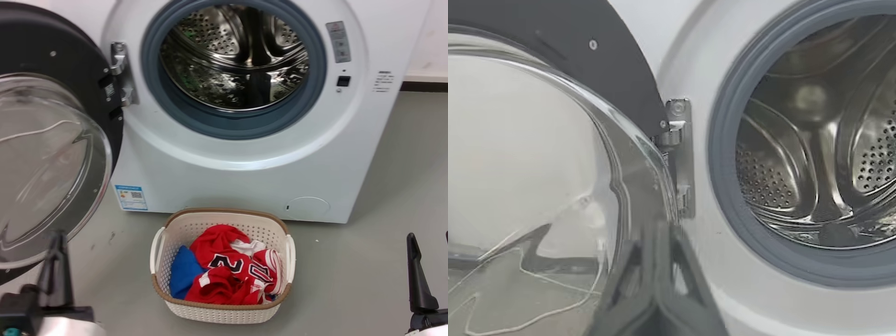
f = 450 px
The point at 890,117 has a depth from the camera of 30 inches.
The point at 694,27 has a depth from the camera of 19 inches.
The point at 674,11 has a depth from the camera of 18 inches.
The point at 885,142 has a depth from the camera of 31 inches.
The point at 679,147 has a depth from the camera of 20 inches.
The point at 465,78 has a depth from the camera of 11 inches.
